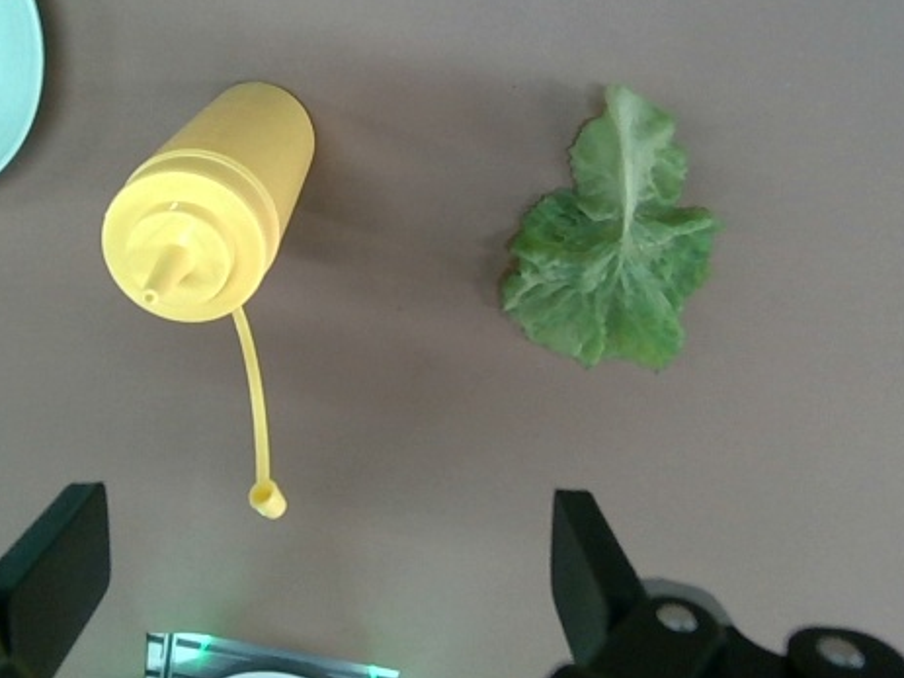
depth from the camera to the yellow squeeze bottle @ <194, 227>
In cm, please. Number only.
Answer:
26.6
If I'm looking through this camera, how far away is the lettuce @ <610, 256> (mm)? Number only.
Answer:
426
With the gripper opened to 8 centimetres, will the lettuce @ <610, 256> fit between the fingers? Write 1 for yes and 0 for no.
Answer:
0
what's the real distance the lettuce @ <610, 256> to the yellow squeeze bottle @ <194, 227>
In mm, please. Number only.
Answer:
251
